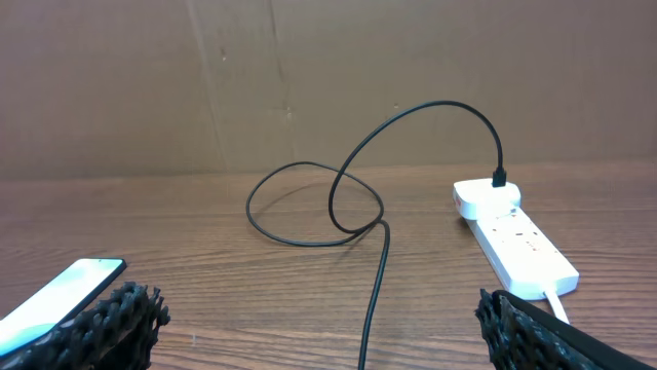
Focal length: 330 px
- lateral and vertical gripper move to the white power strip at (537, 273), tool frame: 20 cm to the right; 13 cm down
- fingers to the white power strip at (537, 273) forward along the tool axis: 17 cm
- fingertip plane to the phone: 22 cm
